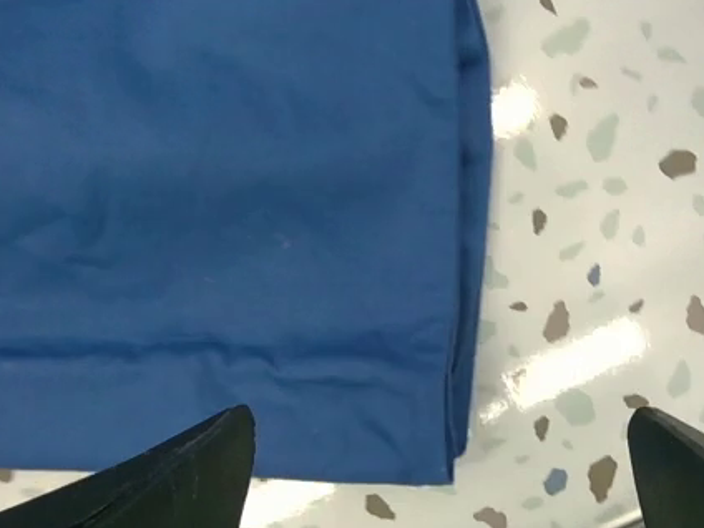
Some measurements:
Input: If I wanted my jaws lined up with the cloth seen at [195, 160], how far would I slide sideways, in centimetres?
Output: left: 12.7
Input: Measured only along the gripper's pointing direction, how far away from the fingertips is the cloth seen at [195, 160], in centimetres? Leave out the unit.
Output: 20.3
